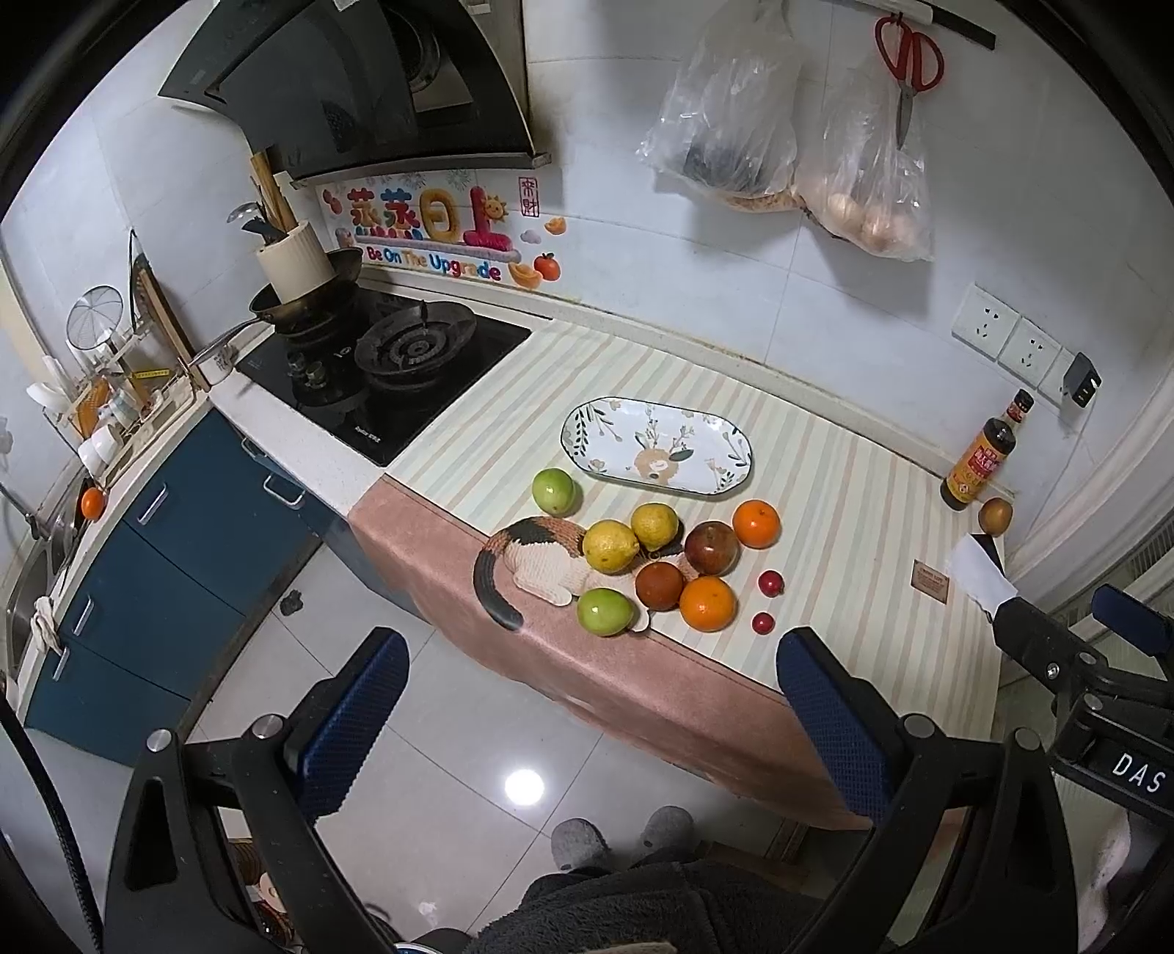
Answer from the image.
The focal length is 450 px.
**Question:** If a lidar swept both from the same distance, which of the patterned oval plate at (621,439) or the brown fruit at (711,544) would it hit with fewer beams?
**Answer:** the brown fruit

**Question:** Would a sticker reading 'bigger of the pair' be misplaced if it went on the patterned oval plate at (621,439) rather than the brown fruit at (711,544)?
**Answer:** no

